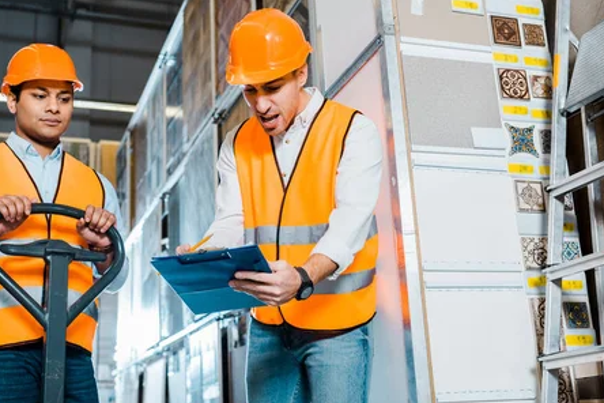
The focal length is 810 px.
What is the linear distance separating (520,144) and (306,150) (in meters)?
1.38

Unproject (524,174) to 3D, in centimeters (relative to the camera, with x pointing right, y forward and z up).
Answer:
(95, 349, 11)

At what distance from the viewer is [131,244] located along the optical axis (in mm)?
9565

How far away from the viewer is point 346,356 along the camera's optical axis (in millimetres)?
2329

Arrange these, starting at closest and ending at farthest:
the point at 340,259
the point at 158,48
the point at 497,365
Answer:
the point at 340,259, the point at 497,365, the point at 158,48

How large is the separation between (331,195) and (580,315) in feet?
4.66

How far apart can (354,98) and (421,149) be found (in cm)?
54

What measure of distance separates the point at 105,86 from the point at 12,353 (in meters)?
11.3

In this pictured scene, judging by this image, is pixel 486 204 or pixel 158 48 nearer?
pixel 486 204

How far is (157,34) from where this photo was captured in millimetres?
13575

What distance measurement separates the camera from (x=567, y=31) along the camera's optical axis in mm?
3539

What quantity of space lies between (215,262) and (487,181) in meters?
1.70

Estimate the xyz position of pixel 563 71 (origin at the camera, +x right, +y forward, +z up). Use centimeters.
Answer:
(112, 349, 56)

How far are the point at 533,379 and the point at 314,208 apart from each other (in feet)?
4.41

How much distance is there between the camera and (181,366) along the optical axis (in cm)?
671

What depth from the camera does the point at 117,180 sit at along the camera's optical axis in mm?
11244

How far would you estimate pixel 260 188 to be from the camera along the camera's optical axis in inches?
102

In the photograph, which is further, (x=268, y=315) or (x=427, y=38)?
(x=427, y=38)

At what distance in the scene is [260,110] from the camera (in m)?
2.54

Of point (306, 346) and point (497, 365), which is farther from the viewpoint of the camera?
point (497, 365)

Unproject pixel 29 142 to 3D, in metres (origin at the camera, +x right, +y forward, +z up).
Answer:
(-0.86, 2.50, 0.19)

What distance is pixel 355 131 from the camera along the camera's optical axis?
97.8 inches

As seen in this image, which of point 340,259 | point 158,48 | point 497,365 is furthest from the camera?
point 158,48
